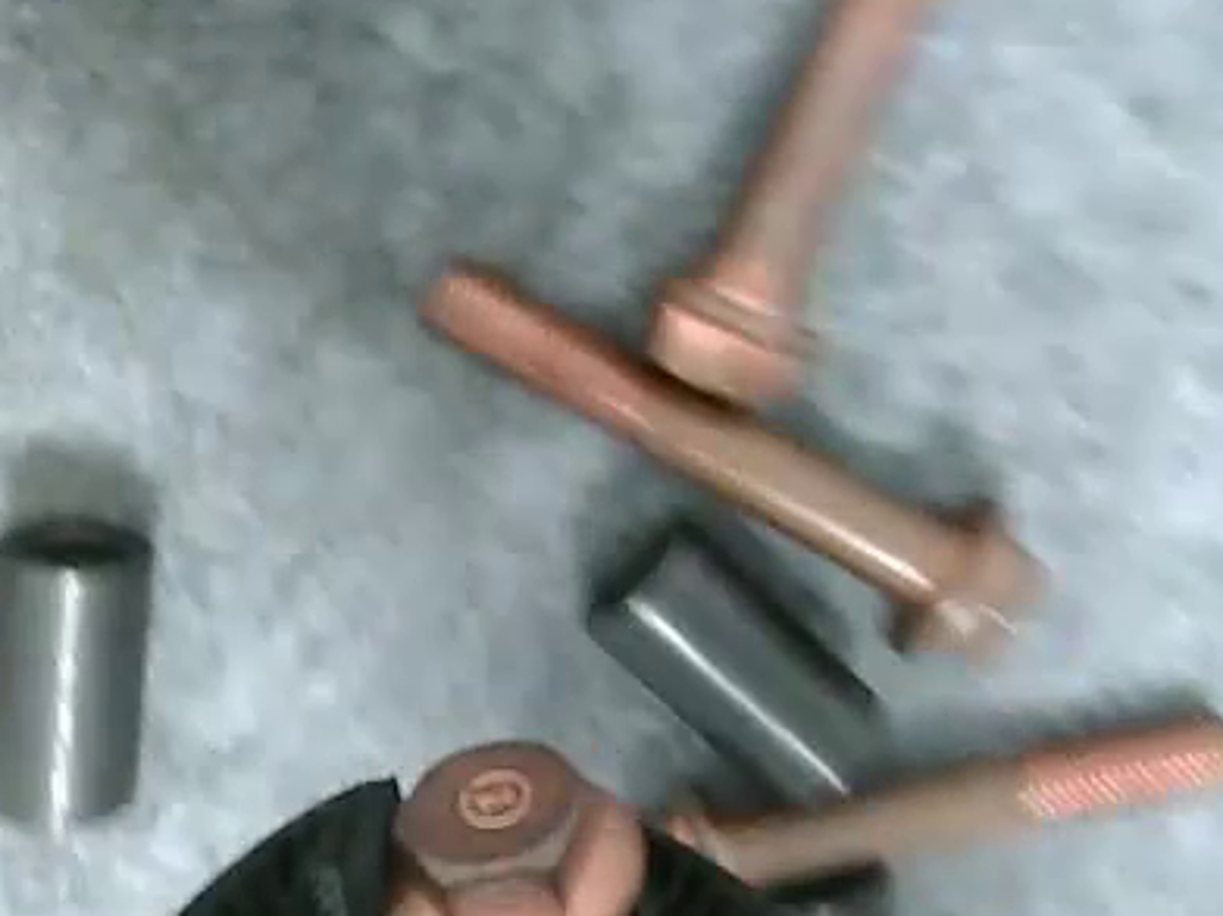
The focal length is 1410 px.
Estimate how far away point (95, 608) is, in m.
0.156
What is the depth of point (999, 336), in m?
0.160
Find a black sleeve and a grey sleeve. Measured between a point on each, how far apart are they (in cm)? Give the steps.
Black sleeve: pixel (730, 661), depth ≈ 16.0 cm
Grey sleeve: pixel (70, 667), depth ≈ 15.8 cm
Offset across the image ≈ 7.4 cm
Depth offset = 16.0 - 15.8 = 0.2 cm
Total distance = √(offset across the image² + depth offset²) = √(7.4² + 0.2²) = 7.4 cm
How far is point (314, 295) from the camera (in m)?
0.157
